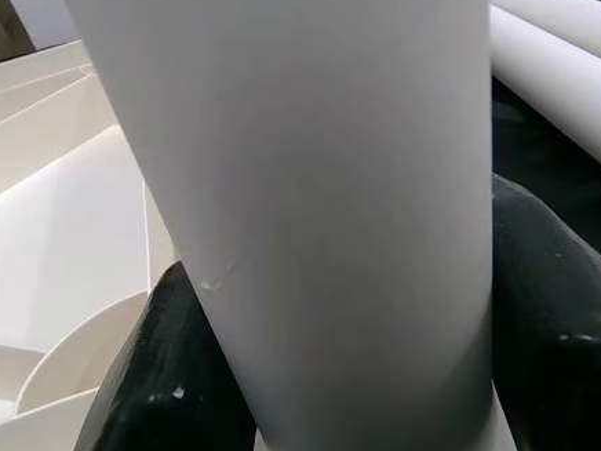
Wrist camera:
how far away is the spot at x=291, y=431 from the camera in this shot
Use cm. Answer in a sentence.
From where the picture was taken, the spot at x=291, y=431 is about 6.7 cm away.
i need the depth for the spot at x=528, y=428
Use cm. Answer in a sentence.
From the viewpoint of this photo, the spot at x=528, y=428 is 6.4 cm away.
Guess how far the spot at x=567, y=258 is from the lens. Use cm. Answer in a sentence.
The estimated depth of the spot at x=567, y=258 from the camera is 6.3 cm.
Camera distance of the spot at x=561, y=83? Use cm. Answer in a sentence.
Relative to the camera, the spot at x=561, y=83 sits at a depth of 25.6 cm.
